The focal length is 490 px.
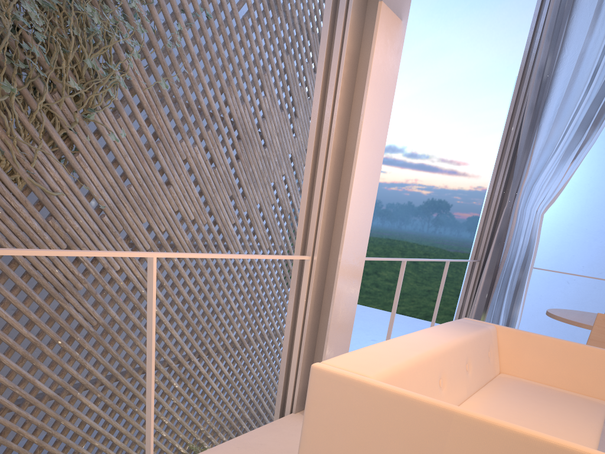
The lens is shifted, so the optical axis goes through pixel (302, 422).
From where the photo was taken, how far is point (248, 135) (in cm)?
328

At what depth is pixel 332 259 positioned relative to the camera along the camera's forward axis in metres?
1.44

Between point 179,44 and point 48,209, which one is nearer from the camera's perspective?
point 48,209

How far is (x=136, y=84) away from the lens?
2.40 meters

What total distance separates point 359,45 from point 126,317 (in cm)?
206

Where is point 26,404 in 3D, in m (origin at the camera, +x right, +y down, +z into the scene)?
(-1.39, -0.09, 2.45)

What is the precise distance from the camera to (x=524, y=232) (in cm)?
274

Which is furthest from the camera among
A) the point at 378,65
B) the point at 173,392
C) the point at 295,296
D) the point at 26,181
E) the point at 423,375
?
the point at 173,392

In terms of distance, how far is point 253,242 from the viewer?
369 centimetres

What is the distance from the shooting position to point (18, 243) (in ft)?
6.94

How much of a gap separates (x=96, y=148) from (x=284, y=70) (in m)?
1.92

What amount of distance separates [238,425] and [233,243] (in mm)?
1633

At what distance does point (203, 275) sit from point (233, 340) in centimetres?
65

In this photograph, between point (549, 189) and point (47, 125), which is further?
point (549, 189)

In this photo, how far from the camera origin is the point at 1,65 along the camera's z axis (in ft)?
6.15

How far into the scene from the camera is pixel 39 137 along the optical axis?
2.03m

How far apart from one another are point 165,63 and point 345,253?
1983 mm

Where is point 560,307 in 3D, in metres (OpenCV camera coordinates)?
(4.32, -1.93, 8.15)

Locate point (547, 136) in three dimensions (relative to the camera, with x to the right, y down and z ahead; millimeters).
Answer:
(1298, -1517, 2577)

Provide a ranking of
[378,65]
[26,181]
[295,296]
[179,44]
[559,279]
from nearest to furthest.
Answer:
[378,65], [295,296], [26,181], [179,44], [559,279]

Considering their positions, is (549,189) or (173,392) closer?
(549,189)

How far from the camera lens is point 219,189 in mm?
3170

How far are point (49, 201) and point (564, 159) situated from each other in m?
2.55
